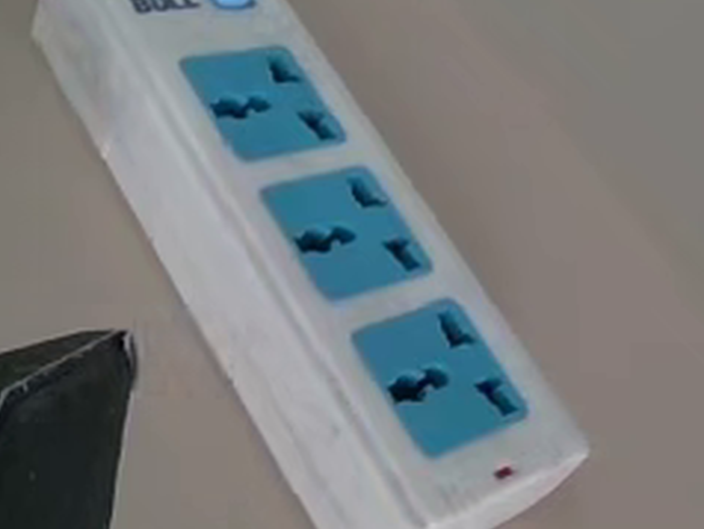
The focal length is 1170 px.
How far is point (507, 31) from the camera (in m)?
0.46
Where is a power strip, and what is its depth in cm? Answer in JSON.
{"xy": [412, 427], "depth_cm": 27.5}
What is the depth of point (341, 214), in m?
0.30
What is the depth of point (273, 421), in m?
0.29
